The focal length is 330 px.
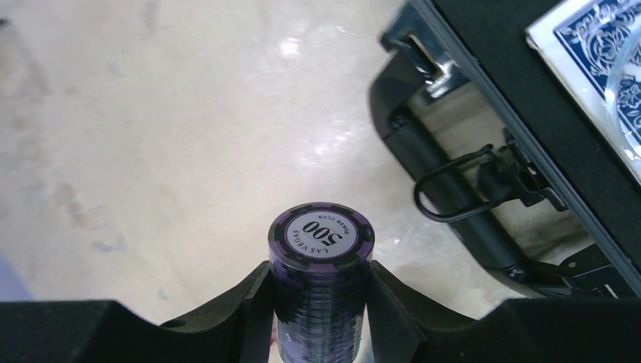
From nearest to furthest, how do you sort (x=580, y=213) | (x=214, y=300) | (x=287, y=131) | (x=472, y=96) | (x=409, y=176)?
(x=214, y=300), (x=580, y=213), (x=472, y=96), (x=409, y=176), (x=287, y=131)

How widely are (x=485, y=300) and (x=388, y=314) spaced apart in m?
0.15

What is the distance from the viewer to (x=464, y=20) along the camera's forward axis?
10.6cm

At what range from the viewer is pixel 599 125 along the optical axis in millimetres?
98

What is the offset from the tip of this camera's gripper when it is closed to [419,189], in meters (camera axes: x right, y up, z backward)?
(0.050, 0.034, -0.024)

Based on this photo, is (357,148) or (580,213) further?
(357,148)

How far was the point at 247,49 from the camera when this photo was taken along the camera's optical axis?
204 millimetres

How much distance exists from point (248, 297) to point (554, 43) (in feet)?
0.38

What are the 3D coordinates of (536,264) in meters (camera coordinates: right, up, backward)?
(0.103, -0.038, -0.159)

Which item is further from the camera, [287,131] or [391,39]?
[287,131]

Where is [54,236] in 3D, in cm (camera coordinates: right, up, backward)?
(-34.7, -6.5, -41.4)

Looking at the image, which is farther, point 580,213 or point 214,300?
point 580,213

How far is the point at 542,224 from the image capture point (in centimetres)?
16.9

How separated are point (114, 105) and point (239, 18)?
0.15m

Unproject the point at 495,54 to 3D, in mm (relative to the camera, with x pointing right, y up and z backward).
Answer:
(55, 43, -106)

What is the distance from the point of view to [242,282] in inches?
4.18

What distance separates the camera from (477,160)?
0.486 ft

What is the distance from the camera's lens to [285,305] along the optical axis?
4.71 inches

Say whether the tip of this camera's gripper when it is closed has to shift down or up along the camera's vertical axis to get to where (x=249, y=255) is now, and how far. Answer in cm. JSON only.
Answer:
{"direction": "down", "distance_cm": 2.2}

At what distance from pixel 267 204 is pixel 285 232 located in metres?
0.13

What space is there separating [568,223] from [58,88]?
0.41 metres

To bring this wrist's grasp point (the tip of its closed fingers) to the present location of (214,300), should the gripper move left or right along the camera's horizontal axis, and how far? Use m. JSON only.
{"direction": "left", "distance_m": 0.029}

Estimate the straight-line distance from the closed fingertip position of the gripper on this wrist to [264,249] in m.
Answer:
0.13

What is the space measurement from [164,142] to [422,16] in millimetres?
227

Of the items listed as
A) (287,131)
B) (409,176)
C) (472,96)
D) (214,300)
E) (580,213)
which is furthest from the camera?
(287,131)

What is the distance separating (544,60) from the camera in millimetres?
99

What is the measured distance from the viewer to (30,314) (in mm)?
33
